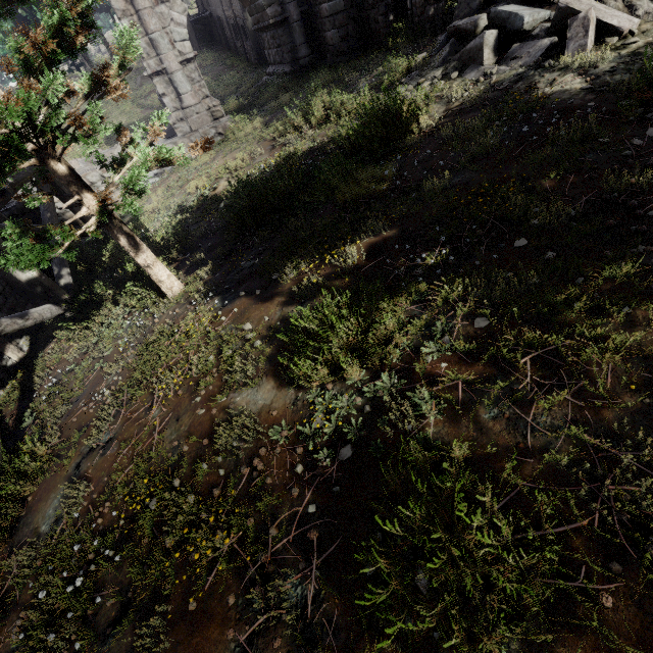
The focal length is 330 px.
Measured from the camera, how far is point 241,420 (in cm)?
355

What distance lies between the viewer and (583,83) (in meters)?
4.73

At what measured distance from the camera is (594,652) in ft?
5.28

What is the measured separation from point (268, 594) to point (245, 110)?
741 inches

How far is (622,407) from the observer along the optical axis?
2137 mm

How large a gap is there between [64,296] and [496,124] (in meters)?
9.69

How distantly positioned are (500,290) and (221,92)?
2331 cm

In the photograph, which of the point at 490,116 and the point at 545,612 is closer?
the point at 545,612

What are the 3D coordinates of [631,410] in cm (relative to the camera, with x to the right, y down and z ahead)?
(198, 55, 212)

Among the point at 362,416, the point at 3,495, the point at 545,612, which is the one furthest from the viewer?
the point at 3,495

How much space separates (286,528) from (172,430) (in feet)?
6.48

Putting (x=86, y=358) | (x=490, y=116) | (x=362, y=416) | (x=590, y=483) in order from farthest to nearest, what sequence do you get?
(x=86, y=358) → (x=490, y=116) → (x=362, y=416) → (x=590, y=483)

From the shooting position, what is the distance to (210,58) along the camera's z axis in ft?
83.7

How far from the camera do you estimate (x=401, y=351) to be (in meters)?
3.27

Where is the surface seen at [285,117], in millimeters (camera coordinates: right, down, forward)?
(-1435, -7244, 11336)

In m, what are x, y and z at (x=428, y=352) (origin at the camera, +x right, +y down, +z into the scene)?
(0.95, 0.24, 3.06)

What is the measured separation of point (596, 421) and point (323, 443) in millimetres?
2066

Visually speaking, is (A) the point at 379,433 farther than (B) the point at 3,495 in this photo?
No

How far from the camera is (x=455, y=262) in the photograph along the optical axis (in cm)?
370

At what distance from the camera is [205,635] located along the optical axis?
7.94 feet

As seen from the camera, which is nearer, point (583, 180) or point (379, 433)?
point (379, 433)

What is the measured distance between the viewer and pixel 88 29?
361cm

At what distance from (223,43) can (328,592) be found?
118 feet
